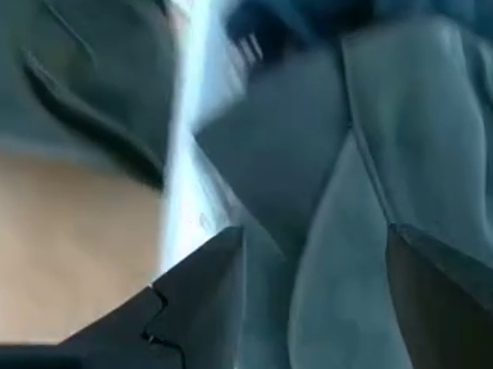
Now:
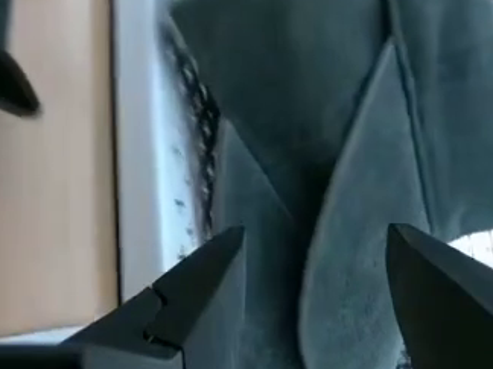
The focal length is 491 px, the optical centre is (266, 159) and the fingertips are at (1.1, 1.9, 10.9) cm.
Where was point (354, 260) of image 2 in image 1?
[332, 309]
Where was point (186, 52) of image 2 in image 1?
[207, 159]
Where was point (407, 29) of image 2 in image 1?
[364, 122]
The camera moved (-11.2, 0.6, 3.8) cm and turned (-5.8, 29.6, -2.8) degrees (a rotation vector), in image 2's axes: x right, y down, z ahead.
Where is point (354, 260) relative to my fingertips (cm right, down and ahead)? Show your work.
Same point in image 1: (332, 309)
Lens distortion: small
Without the rotation = (332, 309) rotated by (5.8, -29.6, 2.8) degrees = (63, 260)
Parallax in x = 63 - 354 = -291 px
Pixels from centre = 63 - 266 = -203 px
Depth = (focal length × move right - pixels from centre × move ahead) / parallax = (491 × (-11.2) - (-203) × 3.8) / (-291) = (-5499.2 - (-771.4)) / (-291) = -4727.8 / (-291) = 16.2 cm
Right of the camera = (x - centre x) × depth / focal length = (354 - 266) × 16.2 / 491 = 2.9 cm
Down from the camera = (y - centre y) × depth / focal length = (260 - 159) × 16.2 / 491 = 3.3 cm
From the fingertips = (right, down, depth) - fingertips = (2.9, 3.3, 16.2) - (1.1, 1.9, 10.9) = (1.8, 1.4, 5.3) cm
If I closed now, would that point be between the fingertips? no
